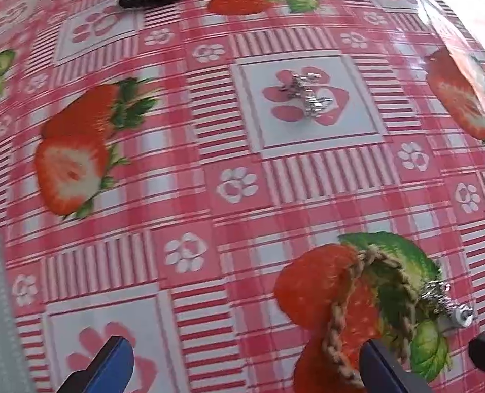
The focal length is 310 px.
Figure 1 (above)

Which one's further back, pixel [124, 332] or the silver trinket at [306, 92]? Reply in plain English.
The silver trinket at [306, 92], it's more distant.
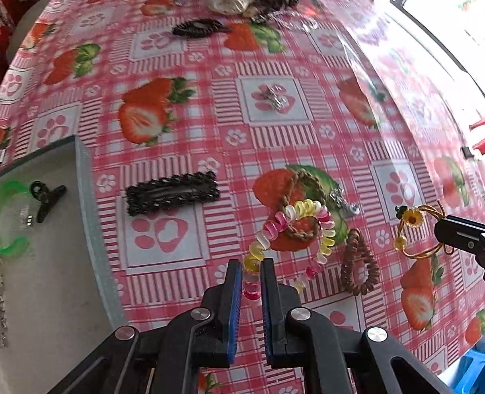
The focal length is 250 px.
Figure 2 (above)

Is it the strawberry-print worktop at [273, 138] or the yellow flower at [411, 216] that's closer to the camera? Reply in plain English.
The yellow flower sits closer.
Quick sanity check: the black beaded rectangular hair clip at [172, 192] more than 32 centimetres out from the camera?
nope
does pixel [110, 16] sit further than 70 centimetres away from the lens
nope
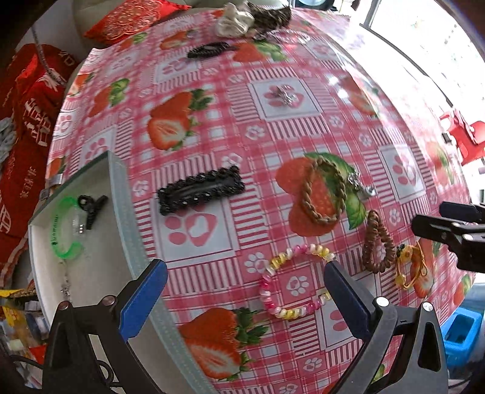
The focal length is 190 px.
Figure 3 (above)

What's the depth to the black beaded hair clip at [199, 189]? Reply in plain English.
Maybe 16.1 centimetres.
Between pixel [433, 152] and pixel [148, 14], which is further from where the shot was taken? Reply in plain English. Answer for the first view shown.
Pixel [148, 14] is more distant.
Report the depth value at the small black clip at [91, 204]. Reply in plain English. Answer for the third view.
The camera is 14.9 centimetres from the small black clip at [91, 204].
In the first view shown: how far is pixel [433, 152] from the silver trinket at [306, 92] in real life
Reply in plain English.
Close to 8.1 centimetres.
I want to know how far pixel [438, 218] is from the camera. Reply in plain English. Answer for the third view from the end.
14.3 centimetres, roughly.
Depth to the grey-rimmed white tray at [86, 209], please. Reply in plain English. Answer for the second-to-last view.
Around 16.1 centimetres.
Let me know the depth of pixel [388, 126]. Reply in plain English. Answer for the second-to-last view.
Roughly 26.5 centimetres from the viewpoint.
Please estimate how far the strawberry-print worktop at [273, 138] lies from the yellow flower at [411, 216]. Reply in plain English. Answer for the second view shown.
Approximately 14.8 centimetres.
